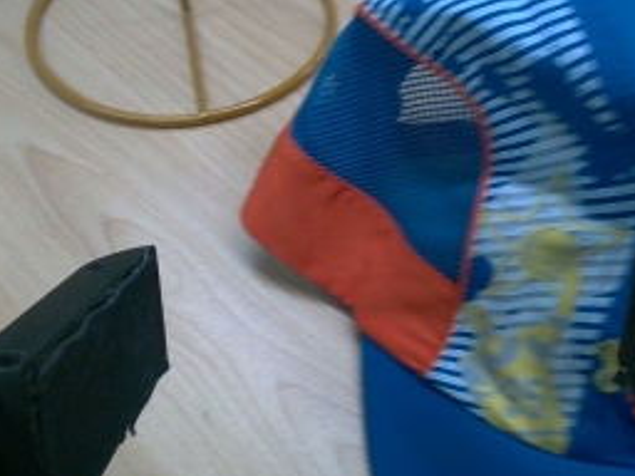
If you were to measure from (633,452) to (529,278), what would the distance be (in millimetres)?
51

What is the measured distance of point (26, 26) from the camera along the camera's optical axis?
279mm

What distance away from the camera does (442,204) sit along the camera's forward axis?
6.38 inches

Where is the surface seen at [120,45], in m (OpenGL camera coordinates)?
(-0.100, 0.097, -0.277)

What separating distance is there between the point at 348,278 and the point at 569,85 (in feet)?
0.317

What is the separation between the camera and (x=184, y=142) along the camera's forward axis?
9.57 inches

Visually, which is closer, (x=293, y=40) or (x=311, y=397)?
(x=311, y=397)

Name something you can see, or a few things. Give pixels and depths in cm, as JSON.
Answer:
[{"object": "cap", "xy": [566, 172], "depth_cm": 13.7}]

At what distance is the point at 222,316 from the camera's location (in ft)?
0.651

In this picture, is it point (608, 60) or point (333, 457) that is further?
point (333, 457)

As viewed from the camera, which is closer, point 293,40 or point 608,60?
point 608,60

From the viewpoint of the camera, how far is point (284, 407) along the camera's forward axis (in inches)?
7.13

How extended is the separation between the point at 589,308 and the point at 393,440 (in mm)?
72

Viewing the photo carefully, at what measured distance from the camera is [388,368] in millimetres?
174

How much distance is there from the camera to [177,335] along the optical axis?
194mm

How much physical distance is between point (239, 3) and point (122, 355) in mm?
263

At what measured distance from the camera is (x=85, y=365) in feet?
0.232

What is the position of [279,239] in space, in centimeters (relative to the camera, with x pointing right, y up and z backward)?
(-1.3, 0.0, -19.2)
